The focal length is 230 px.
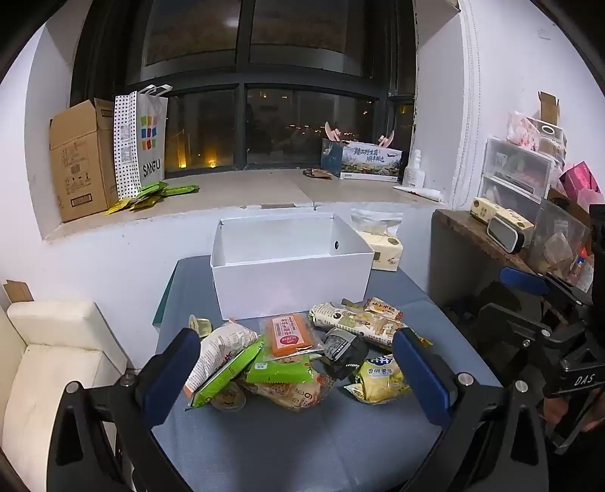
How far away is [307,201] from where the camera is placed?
0.611m

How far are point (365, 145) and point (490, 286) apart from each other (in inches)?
42.09

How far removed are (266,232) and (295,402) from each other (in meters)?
0.385

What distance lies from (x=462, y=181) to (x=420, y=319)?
0.612m

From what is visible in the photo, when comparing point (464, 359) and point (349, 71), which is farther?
point (349, 71)

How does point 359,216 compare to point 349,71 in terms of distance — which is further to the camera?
point 349,71

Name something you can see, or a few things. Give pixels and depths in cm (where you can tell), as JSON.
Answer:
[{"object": "white sofa", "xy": [49, 363]}, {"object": "blue-grey table", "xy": [303, 447], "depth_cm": 22.2}, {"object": "shopping bag", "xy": [146, 140], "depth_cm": 65.1}, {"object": "window sill", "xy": [242, 189]}, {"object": "orange packet", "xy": [289, 335], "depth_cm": 31.8}, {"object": "open white box", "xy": [291, 284], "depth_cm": 39.1}]

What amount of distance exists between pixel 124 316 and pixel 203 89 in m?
0.972

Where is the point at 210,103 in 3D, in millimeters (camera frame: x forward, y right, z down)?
(807, -394, -711)

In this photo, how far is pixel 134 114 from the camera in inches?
20.06

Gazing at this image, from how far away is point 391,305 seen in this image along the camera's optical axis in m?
0.455

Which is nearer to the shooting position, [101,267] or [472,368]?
[472,368]

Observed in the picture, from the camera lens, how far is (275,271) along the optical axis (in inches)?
14.50

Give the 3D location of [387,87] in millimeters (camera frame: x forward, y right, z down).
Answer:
(883, 459, -903)

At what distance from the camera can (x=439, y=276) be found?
919 millimetres

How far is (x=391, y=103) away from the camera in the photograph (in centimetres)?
92.3

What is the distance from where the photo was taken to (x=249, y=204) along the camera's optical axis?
1.866ft

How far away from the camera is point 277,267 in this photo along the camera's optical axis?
365 millimetres
